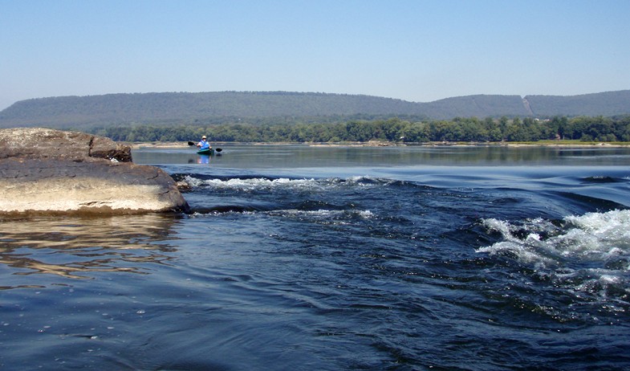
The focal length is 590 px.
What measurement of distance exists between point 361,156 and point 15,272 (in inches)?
2468

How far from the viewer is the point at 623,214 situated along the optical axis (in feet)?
53.5

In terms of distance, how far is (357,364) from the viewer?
5.48 m

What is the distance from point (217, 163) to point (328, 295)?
40603mm

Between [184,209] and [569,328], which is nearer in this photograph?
[569,328]

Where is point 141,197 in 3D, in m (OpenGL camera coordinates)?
(-4.23, -0.28, -14.51)

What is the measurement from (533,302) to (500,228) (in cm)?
594

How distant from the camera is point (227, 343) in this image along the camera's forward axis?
5.89 meters

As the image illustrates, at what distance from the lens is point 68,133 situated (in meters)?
16.5

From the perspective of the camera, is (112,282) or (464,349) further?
(112,282)

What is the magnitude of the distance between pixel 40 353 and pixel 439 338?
3.87 meters

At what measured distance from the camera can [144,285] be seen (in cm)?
775

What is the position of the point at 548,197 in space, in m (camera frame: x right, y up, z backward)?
(8.19, -0.44, -20.84)

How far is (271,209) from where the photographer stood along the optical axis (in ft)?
54.8

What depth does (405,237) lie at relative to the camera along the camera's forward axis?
1242 centimetres

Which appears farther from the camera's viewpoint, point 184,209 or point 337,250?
point 184,209

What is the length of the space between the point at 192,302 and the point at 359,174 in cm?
2775

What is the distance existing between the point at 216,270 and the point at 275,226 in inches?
180

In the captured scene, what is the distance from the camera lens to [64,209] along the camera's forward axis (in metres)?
13.8

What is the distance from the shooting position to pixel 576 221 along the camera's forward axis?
15141 millimetres

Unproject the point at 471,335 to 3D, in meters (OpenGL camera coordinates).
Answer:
(1.67, -1.60, -6.35)

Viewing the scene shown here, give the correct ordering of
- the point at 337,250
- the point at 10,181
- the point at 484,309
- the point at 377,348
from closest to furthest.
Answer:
the point at 377,348 < the point at 484,309 < the point at 337,250 < the point at 10,181

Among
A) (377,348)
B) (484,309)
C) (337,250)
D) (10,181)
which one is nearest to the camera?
(377,348)
